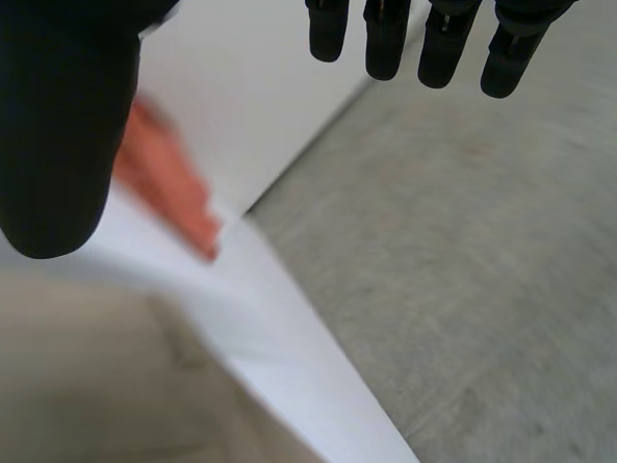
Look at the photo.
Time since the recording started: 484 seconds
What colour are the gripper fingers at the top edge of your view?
Black
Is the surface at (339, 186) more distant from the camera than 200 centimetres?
No
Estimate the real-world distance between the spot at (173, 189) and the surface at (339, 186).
38.5 centimetres
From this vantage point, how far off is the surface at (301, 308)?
71.2 centimetres
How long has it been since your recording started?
It has been 484 seconds since the recording started.
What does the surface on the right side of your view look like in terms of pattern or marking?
Mottled, with faint blotches
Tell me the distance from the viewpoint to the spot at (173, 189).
54.7 centimetres
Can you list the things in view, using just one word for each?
Fingers, floor, cloth, panel
